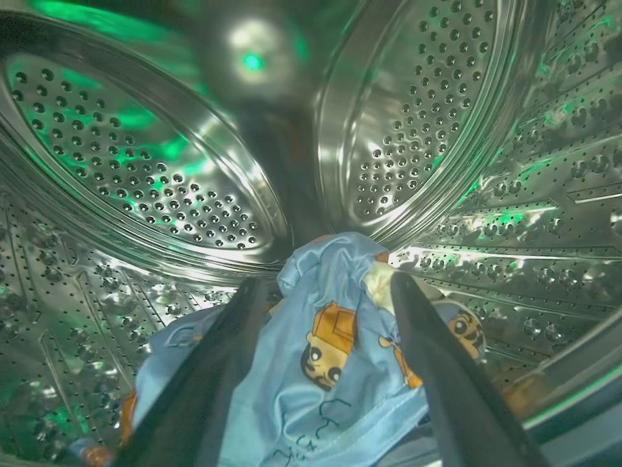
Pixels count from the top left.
1. what's the real distance pixel (x=247, y=93) to pixel (x=211, y=60)
I need it in m.
~0.038 m.
2. Depth of pixel (x=336, y=78) from the viewer in m?
~0.287 m.
3. What is the depth value of pixel (x=194, y=89) in m?
~0.273 m.
4. Is the separation between pixel (x=211, y=60) and the camera under 0.1 m? (Y/N)
N.
5. hey which is further back, pixel (x=10, y=18) or pixel (x=247, y=93)
Pixel (x=247, y=93).
